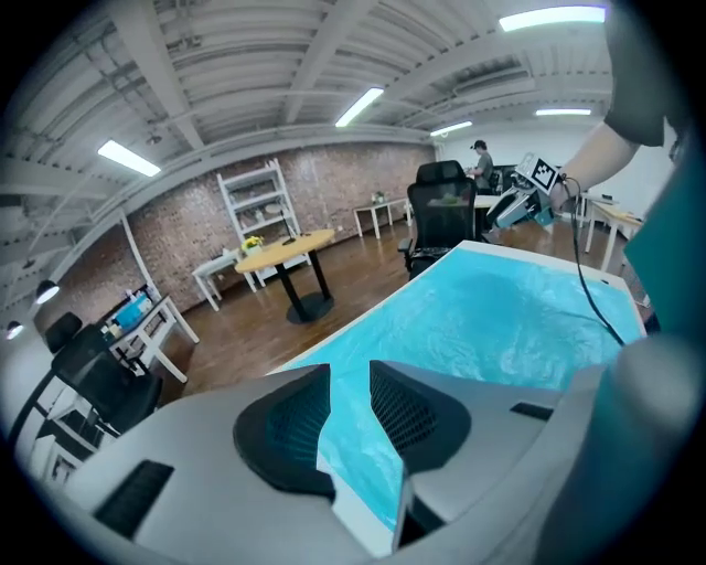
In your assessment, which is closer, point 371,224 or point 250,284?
point 250,284

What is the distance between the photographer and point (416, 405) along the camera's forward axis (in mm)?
66

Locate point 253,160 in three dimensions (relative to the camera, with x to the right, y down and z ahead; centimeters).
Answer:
(-186.2, -228.4, 258.6)

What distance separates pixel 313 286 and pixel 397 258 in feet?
4.322

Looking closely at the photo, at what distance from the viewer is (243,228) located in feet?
8.414

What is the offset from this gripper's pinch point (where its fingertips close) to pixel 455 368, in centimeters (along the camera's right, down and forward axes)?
(14.7, 7.9, 9.2)

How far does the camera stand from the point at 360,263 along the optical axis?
8.718 ft

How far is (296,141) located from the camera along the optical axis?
110.11 inches

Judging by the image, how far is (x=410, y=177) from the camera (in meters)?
4.614

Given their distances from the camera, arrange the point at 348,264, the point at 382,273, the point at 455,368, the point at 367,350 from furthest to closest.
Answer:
1. the point at 348,264
2. the point at 382,273
3. the point at 367,350
4. the point at 455,368

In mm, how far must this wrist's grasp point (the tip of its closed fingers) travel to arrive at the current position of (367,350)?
183

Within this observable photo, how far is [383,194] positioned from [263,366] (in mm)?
4221

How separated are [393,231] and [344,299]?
277.4 cm

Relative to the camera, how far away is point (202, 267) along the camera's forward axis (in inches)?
88.06

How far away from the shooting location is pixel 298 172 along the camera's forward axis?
3.098 meters

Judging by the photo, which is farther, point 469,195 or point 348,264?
point 348,264

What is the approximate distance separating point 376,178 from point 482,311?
4.694 meters

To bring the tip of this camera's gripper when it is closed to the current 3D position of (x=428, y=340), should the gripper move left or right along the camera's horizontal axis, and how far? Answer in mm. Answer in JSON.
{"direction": "right", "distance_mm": 129}

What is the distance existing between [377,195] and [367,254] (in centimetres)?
188.3

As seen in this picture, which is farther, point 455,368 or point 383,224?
point 383,224

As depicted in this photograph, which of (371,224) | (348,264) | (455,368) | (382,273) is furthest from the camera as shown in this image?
(371,224)

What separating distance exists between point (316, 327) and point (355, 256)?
5.609 feet

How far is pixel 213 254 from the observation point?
269.9 cm

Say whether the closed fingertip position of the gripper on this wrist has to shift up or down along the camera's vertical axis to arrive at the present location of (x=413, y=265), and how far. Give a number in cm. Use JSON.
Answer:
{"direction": "up", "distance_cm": 14.2}

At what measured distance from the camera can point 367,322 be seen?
337 millimetres

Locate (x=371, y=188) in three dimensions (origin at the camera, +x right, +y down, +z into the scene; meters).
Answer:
(0.588, -2.359, 4.060)

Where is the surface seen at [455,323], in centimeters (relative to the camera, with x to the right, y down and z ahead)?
(19.6, 8.6, 27.2)
